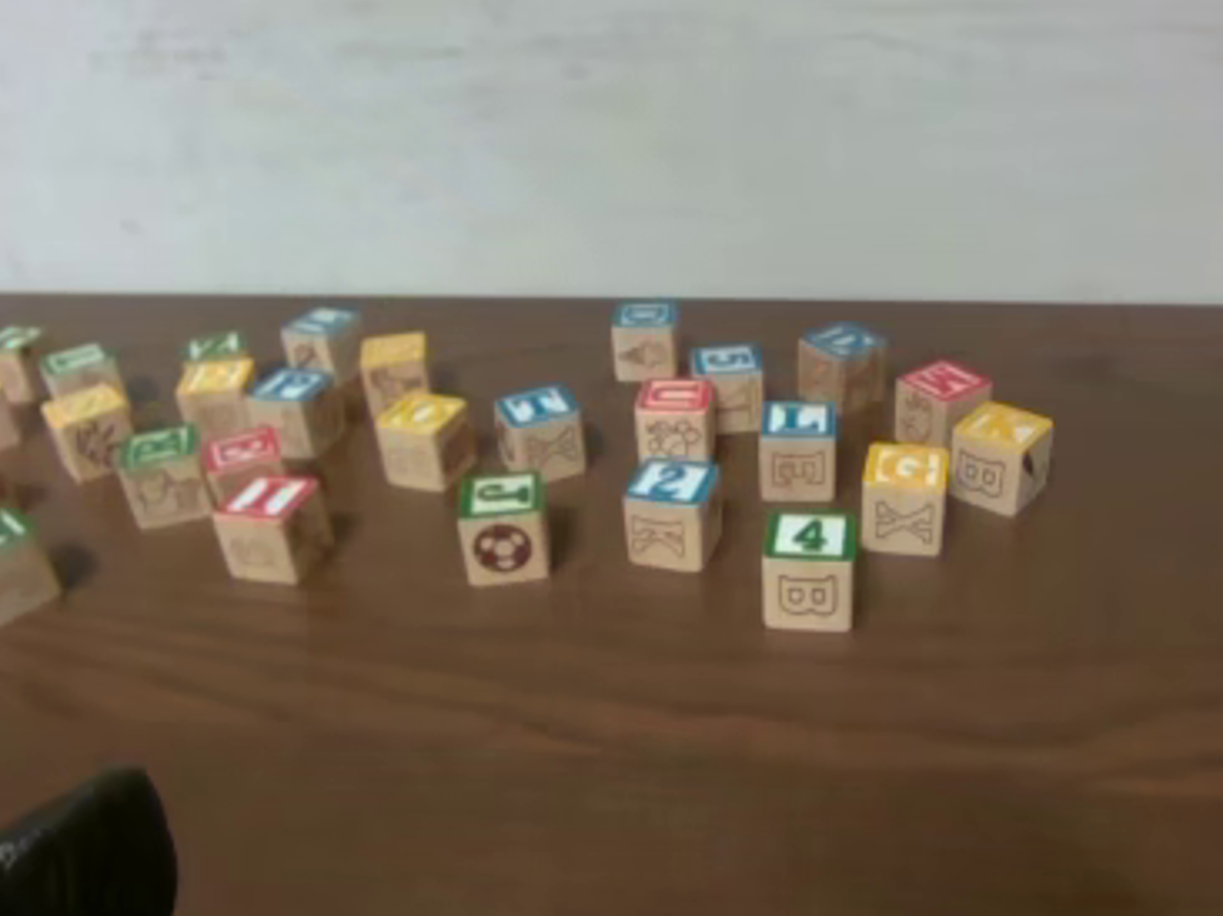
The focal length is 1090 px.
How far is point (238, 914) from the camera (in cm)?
28.8
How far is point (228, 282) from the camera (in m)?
0.674
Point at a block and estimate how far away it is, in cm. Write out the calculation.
Position in the image: (1000, 436)
Endpoints: (953, 444), (1049, 473)
Span in pixels = sqrt((1049 - 953)**2 + (473 - 444)**2) = 100 px
Actual span ~ 4.0 cm
Depth = focal length * actual span / span in pixels = 1090 * 4.0 / 100 = 43.6 cm
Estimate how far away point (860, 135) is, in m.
0.574
